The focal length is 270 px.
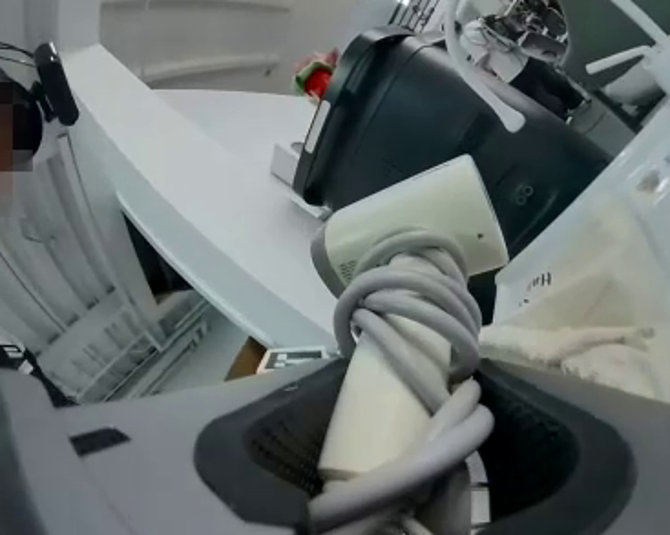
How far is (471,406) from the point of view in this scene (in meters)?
0.09

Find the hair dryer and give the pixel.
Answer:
(406, 225)

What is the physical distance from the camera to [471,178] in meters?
0.10

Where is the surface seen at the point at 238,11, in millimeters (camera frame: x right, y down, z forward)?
(-2039, -4294, 3720)

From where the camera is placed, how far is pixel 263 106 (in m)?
2.85

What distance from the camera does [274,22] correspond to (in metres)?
4.34

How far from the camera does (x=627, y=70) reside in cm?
25.6

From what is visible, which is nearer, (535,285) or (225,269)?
(535,285)

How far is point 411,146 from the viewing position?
21.55 inches

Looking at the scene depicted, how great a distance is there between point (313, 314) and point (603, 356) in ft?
1.62

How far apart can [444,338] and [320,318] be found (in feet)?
1.59

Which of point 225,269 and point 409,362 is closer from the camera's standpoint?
point 409,362

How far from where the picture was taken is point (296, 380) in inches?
3.79

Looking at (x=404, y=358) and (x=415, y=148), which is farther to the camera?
(x=415, y=148)

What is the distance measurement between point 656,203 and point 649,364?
9.12 inches

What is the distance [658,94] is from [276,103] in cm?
343.8

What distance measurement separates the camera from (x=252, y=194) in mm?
717

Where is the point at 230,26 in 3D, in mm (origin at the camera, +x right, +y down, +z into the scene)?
(-2144, -4065, 3862)
